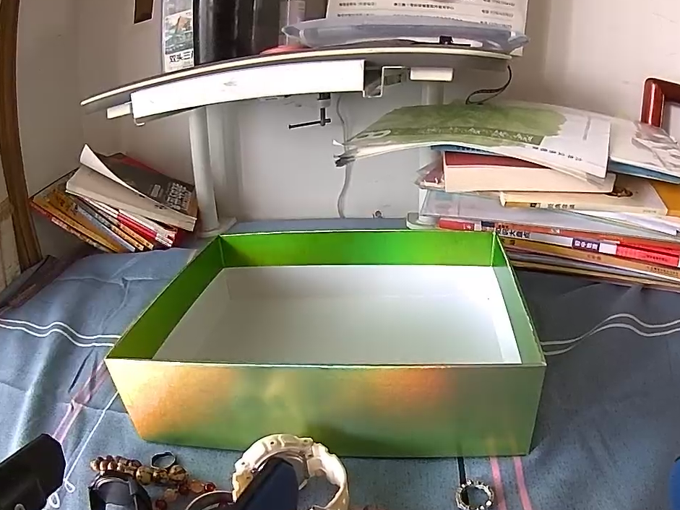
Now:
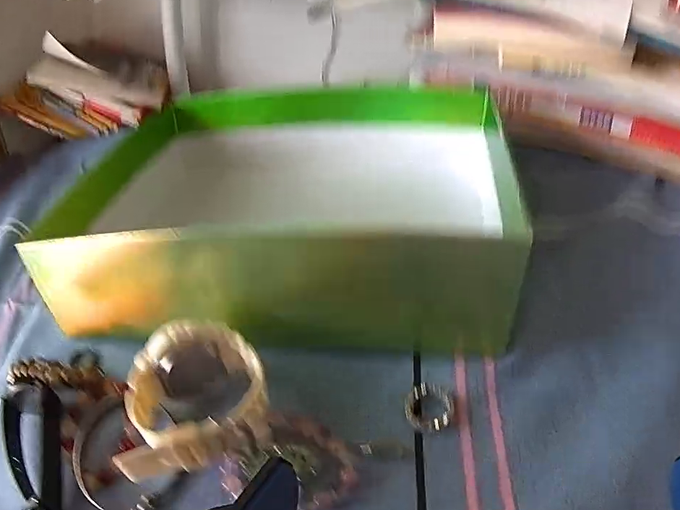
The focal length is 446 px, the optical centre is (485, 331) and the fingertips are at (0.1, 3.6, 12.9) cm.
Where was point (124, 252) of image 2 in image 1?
[208, 376]
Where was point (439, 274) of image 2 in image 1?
[471, 394]
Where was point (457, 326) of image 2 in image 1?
[489, 433]
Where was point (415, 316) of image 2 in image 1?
[455, 427]
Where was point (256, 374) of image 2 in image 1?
[336, 476]
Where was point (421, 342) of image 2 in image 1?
[462, 446]
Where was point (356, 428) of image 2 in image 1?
out of view
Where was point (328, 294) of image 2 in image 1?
[383, 412]
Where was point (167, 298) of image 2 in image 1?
[247, 414]
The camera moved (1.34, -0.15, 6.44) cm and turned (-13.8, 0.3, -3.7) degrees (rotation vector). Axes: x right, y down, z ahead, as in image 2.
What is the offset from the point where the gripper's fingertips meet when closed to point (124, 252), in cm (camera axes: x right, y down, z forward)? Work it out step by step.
In image 1: (208, 376)
Lens distortion: too large to triangulate
Estimated depth ≈ 14.9 cm
Right of the camera ≈ -16.2 cm
Down from the camera ≈ -3.5 cm
From the fingertips = (right, down, depth) - fingertips = (-16.2, -3.5, 14.9) - (0.1, 3.6, 12.9) = (-16.3, -7.1, 2.0) cm
Would the fingertips close on that exact spot? no
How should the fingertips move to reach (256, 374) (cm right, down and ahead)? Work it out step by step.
In image 1: (336, 476)
Lens distortion: too large to triangulate
Estimated depth ≈ 16.6 cm
Right of the camera ≈ -9.5 cm
Down from the camera ≈ 1.8 cm
From the fingertips = (right, down, depth) - fingertips = (-9.5, 1.8, 16.6) - (0.1, 3.6, 12.9) = (-9.6, -1.8, 3.7) cm
Would the fingertips close on that exact spot? no
